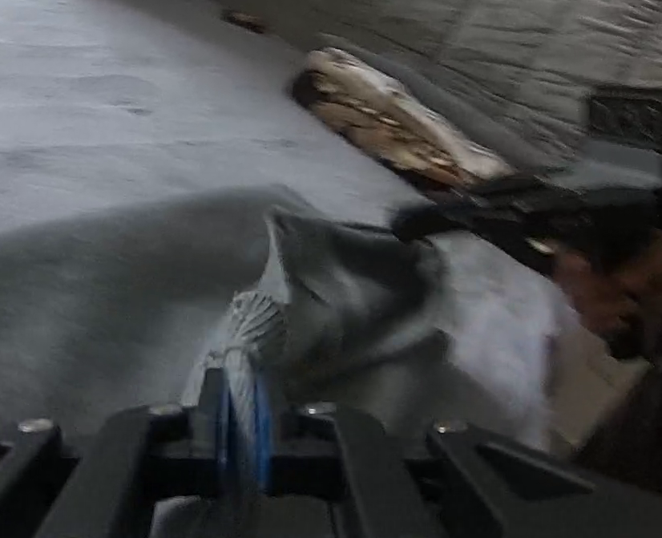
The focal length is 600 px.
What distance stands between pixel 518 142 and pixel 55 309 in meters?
0.566

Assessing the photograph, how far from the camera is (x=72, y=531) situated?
2.36 inches

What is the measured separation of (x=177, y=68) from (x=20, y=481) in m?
0.613

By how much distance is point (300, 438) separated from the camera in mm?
110

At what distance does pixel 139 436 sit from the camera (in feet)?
0.305

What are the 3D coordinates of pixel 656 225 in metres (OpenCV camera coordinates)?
(0.185, -0.022, 0.303)

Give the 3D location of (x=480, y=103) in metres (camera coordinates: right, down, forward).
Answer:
(0.242, -0.257, 0.911)

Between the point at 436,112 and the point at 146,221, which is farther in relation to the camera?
the point at 436,112

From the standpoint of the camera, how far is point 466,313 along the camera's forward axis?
0.473m

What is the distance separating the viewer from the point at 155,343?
0.710 feet

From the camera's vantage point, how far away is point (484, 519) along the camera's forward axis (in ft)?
0.235

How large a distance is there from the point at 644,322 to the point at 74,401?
0.331 m

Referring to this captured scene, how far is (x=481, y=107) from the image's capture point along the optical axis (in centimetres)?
91.1

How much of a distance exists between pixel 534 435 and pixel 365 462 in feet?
1.044

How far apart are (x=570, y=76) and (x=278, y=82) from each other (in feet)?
1.517

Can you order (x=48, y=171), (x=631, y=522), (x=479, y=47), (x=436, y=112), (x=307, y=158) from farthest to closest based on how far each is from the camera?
(x=479, y=47)
(x=436, y=112)
(x=307, y=158)
(x=48, y=171)
(x=631, y=522)

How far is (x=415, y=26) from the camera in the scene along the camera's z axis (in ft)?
3.098

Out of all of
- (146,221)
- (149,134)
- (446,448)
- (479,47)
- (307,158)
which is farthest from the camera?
(479,47)

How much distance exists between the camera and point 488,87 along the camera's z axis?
0.906 meters

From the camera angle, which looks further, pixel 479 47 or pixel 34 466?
pixel 479 47

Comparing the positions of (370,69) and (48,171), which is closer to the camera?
(48,171)

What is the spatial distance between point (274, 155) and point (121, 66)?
6.89 inches

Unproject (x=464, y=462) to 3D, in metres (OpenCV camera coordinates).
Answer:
(0.020, 0.028, 0.085)
